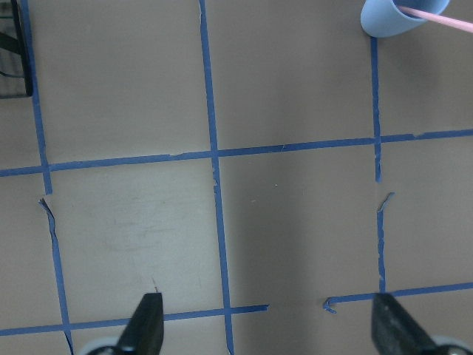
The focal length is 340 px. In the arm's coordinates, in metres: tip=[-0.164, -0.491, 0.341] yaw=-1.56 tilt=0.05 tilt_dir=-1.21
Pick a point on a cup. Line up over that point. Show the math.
Cup: pixel (395, 16)
Going straight down, the gripper lands at: (236, 196)
Error right in the picture ≈ 0.184 m
Error up in the picture ≈ 0.223 m
Picture right, in the arm's axes = (cos(yaw), sin(yaw)) = (cos(-1.56), sin(-1.56)) = (0.011, -1.000)
Picture up, in the arm's axes = (-sin(yaw), cos(yaw)) = (1.000, 0.011)
Move = error right × picture right + error up × picture up = 0.184 × (0.011, -1.000) + 0.223 × (1.000, 0.011) = (0.225, -0.182) m
Target = tip + move = (-0.164, -0.491) + (0.225, -0.182) = (0.061, -0.673) m
Distance to move = √(0.225² + (-0.182)²) = 0.289 m
Lined up already (within 0.02 m)? 0.289 ≥ 0.02, so no
